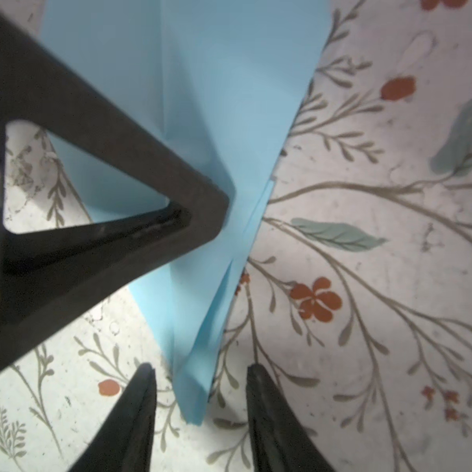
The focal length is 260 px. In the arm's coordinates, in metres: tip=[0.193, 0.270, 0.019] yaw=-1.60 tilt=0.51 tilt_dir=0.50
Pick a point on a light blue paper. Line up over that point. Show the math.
Light blue paper: pixel (205, 69)
Where the gripper would land: (205, 369)
Offset right in the picture ≈ 0.001 m
Offset up in the picture ≈ 0.104 m
Picture right, in the arm's axes = (cos(yaw), sin(yaw)) = (cos(-1.60), sin(-1.60)) = (-0.029, -1.000)
Picture up, in the arm's axes = (-sin(yaw), cos(yaw)) = (1.000, -0.029)
Move = offset right × picture right + offset up × picture up = 0.001 × (-0.029, -1.000) + 0.104 × (1.000, -0.029) = (0.104, -0.004) m
New position = tip + move = (0.193, 0.270) + (0.104, -0.004) = (0.297, 0.266) m
Distance to move = √(0.104² + (-0.004)²) = 0.104 m
Lined up already (within 0.02 m)? 0.104 ≥ 0.02, so no
